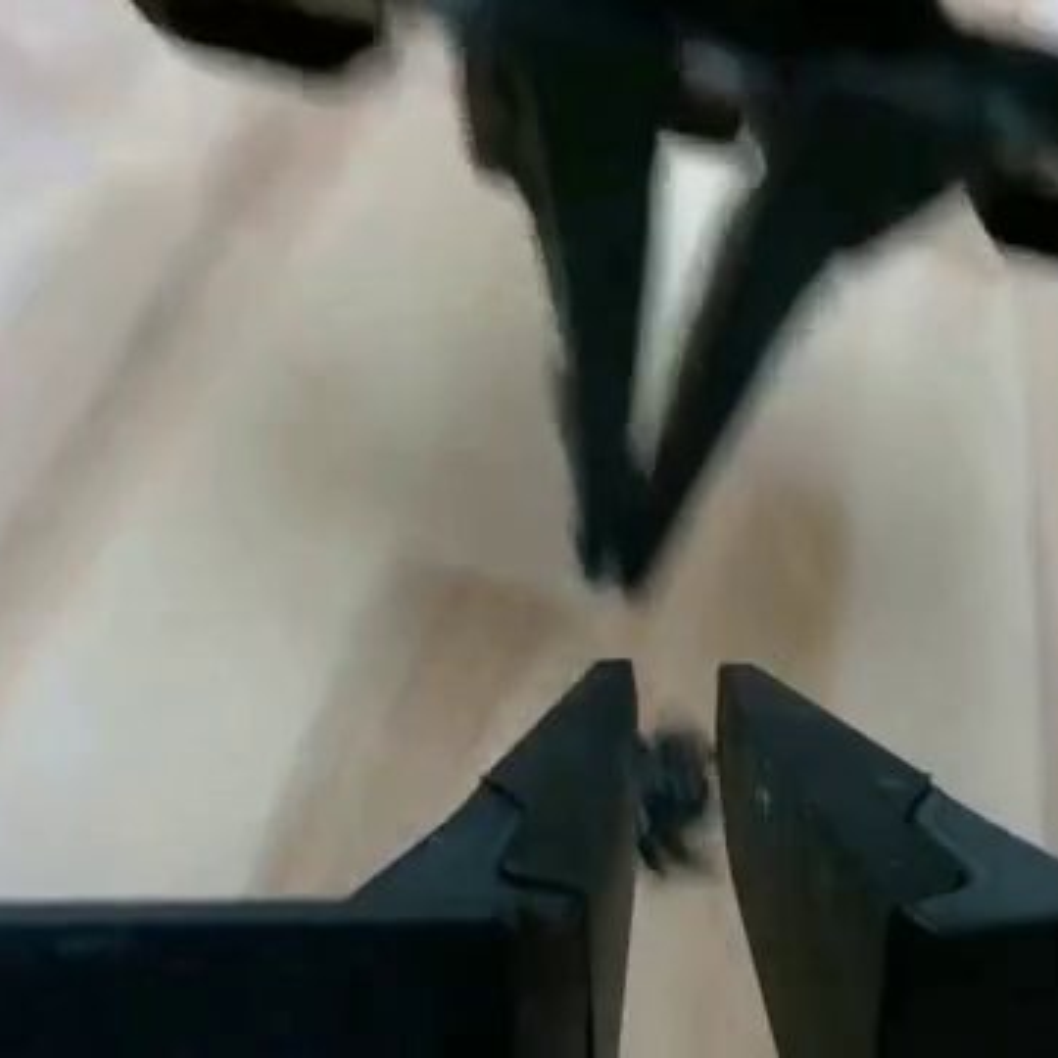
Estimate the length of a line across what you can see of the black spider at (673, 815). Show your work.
Physical size ≈ 2.3 cm
Opposite edges: (672, 865), (676, 730)
Size in the image = √((676 − 672)² + (865 − 730)²) = 135 px
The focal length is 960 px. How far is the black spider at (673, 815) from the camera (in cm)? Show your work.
Depth = focal length × physical size / size in the image = 960 × 2.3 / 135 = 16.4 cm
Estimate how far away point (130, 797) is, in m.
0.14
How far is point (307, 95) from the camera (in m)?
0.23
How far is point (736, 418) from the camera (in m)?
0.14
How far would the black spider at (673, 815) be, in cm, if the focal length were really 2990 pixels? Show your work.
Depth = focal length × physical size / size in the image = 2990 × 2.3 / 135 = 50.9 cm
